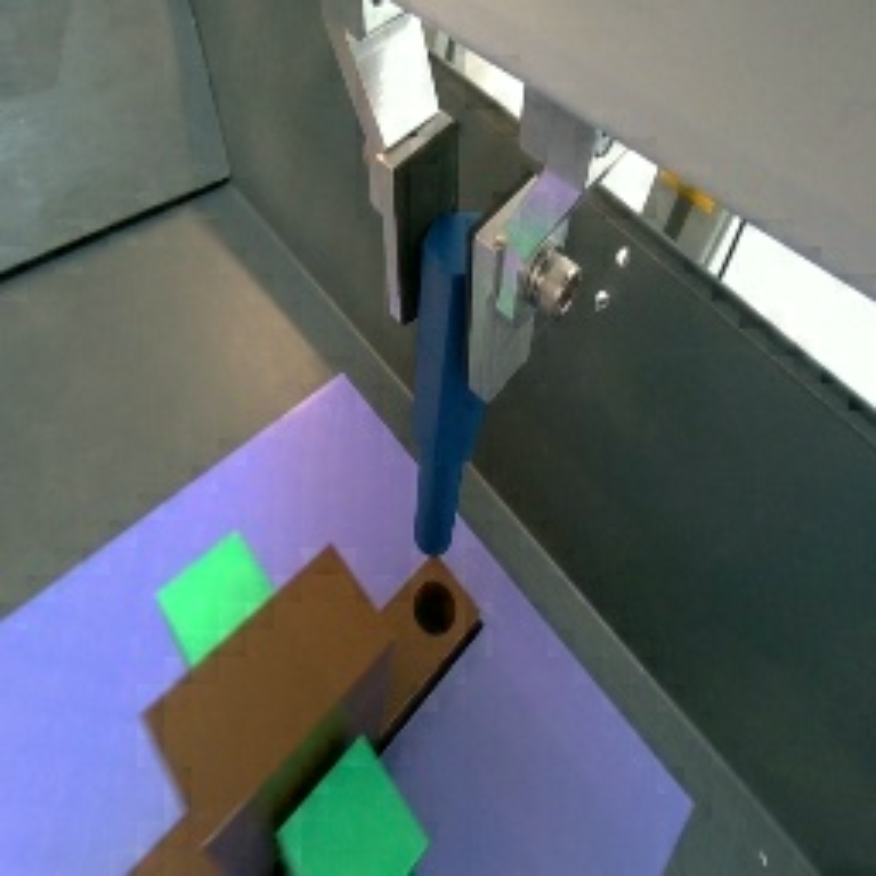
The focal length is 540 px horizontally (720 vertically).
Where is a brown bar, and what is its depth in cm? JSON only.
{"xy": [295, 703], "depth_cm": 13.9}
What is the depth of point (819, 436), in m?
0.224
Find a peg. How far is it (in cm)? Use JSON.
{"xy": [443, 378], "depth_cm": 14.7}
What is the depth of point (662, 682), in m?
0.295
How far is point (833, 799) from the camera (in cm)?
25.0
